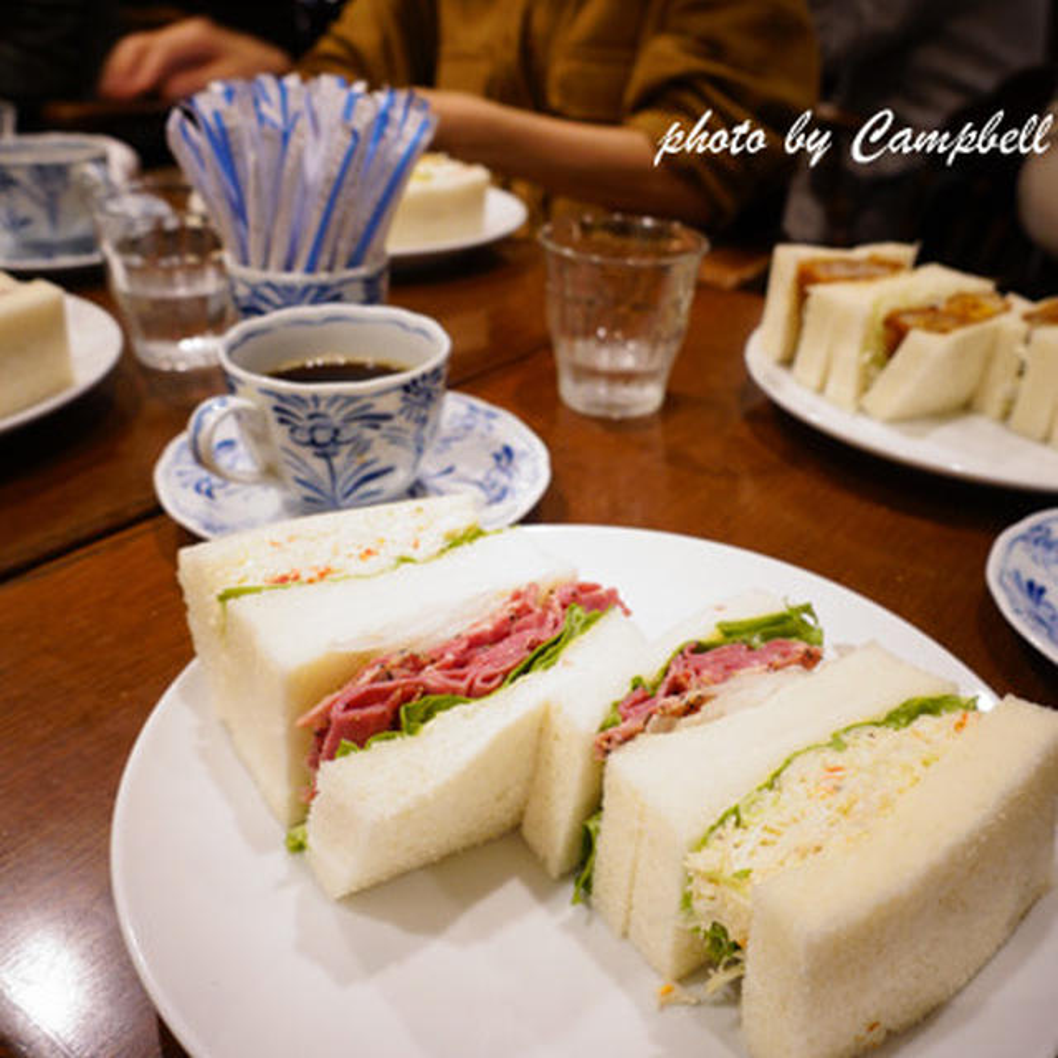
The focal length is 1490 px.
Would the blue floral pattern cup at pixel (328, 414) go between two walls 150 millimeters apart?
Yes
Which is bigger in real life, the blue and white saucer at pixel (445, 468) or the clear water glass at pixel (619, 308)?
It'd be the blue and white saucer.
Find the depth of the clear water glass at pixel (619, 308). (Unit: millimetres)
About 622 millimeters.
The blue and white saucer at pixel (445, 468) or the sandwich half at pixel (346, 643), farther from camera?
The blue and white saucer sits farther back.
